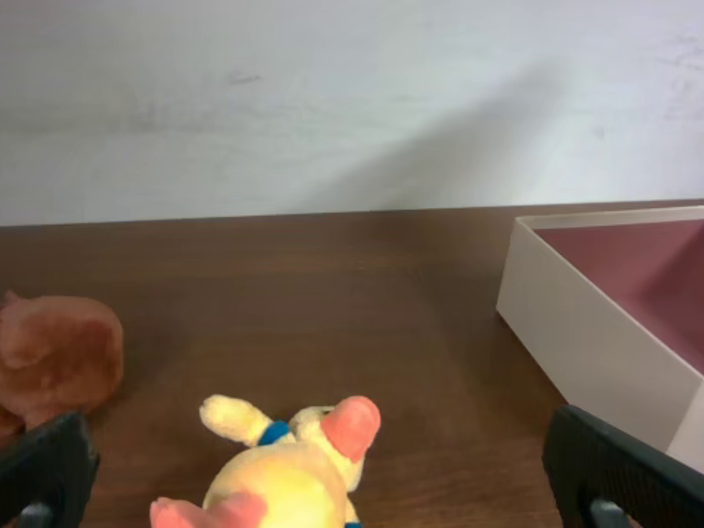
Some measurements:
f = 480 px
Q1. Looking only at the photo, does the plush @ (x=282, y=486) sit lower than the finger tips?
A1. Yes

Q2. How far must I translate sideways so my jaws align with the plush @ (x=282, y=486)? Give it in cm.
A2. Left by 2 cm

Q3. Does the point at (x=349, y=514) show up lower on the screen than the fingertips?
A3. Yes

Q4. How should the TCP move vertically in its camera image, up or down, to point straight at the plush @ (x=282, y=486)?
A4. Down

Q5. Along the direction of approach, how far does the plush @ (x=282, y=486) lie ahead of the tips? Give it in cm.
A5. 7 cm

